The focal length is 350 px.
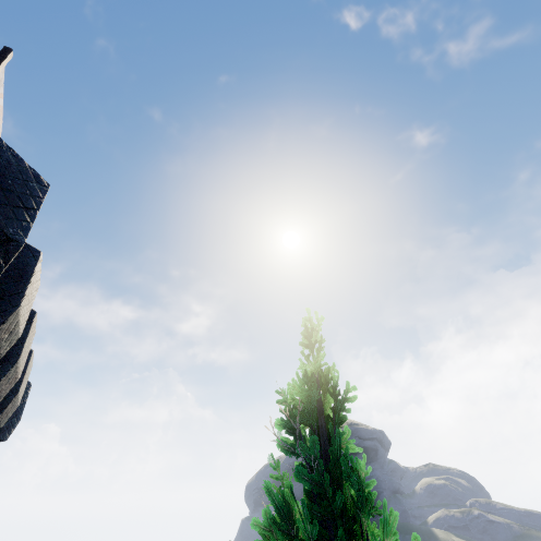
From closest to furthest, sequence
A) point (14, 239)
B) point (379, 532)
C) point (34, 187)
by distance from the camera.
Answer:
point (379, 532), point (14, 239), point (34, 187)

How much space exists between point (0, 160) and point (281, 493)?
5.00 meters

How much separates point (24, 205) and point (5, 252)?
718mm

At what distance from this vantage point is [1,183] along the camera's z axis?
168 inches

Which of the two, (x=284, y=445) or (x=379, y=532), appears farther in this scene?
(x=379, y=532)

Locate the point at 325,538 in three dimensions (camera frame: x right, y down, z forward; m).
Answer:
(0.35, 1.72, 2.46)

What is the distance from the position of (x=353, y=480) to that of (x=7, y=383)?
837 cm

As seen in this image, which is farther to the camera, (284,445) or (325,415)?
(325,415)

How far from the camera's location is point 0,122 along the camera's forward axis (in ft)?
26.9

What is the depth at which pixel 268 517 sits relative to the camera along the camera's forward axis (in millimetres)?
2507

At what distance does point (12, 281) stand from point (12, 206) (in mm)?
2097

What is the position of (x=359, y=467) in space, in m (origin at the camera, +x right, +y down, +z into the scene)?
(0.59, 1.30, 2.51)

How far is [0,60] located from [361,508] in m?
9.73

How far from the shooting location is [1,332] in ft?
18.6

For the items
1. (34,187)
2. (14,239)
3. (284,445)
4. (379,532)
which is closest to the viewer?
(284,445)

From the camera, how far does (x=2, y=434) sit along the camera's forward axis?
1096cm

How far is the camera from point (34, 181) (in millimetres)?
4795

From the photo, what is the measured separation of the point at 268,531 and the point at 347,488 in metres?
0.63

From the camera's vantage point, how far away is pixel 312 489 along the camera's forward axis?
2.65 metres

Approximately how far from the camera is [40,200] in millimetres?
4858

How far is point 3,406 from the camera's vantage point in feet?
29.5

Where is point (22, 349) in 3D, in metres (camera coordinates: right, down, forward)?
(-5.52, 1.71, 7.67)

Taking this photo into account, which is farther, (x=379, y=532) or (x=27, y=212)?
(x=27, y=212)
